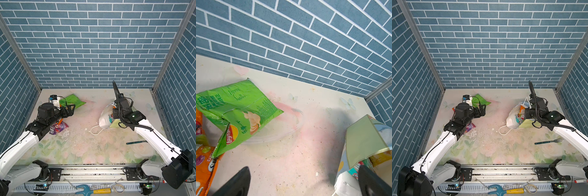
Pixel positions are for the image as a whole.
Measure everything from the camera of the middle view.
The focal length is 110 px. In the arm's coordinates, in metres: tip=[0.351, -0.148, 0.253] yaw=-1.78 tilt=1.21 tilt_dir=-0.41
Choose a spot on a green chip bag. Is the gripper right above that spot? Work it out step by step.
Green chip bag: at (239, 105)
Going straight down, the gripper lands at: (254, 193)
Gap right in the image ≈ -0.091 m
Gap up in the image ≈ 0.159 m
Image right, in the arm's axes = (cos(yaw), sin(yaw)) = (cos(-1.78), sin(-1.78)) = (-0.208, -0.978)
Image up, in the arm's axes = (-sin(yaw), cos(yaw)) = (0.978, -0.208)
Move = gap right · image right + gap up · image up = -0.091 · (-0.208, -0.978) + 0.159 · (0.978, -0.208) = (0.174, 0.056) m
New position = tip + move = (0.351, -0.148) + (0.174, 0.056) = (0.525, -0.092) m
Length of the move = √(0.174² + 0.056²) = 0.183 m
Lined up (within 0.02 m)? 0.183 ≥ 0.02, so no
